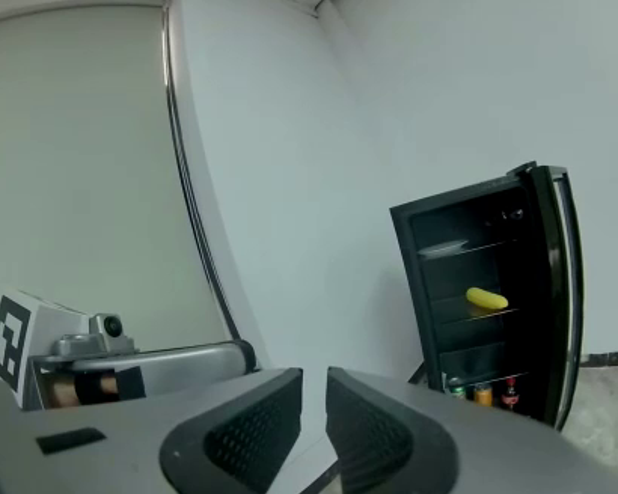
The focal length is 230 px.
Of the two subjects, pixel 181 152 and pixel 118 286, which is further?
pixel 181 152

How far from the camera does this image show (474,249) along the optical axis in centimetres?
66.4

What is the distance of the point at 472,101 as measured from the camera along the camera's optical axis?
88.4cm

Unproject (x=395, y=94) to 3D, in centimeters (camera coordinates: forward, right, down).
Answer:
(115.4, 50.0, -90.9)

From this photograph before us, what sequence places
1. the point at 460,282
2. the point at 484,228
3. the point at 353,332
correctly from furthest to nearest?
the point at 353,332 → the point at 460,282 → the point at 484,228

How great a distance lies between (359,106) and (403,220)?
112.5cm

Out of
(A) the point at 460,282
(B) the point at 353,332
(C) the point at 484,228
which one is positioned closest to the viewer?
(C) the point at 484,228

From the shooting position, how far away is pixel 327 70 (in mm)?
1229

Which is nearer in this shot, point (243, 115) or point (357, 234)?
point (243, 115)

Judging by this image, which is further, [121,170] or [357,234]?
[357,234]

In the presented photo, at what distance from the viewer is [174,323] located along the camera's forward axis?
2.447 ft

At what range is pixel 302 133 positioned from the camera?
3.257 feet

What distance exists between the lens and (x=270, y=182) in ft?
2.767

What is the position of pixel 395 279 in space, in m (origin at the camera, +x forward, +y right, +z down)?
(1.225, 0.491, 0.182)

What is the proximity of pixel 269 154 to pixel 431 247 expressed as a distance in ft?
2.313

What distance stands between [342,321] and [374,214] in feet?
1.998

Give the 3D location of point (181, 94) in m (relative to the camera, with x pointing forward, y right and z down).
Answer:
(0.769, -0.519, -0.623)

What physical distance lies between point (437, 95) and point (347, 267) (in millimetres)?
1047

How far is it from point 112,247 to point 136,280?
14.6cm

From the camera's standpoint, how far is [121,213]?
2.310ft

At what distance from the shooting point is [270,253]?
31.12 inches

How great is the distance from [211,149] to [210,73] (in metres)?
0.372

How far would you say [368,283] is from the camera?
42.60 inches
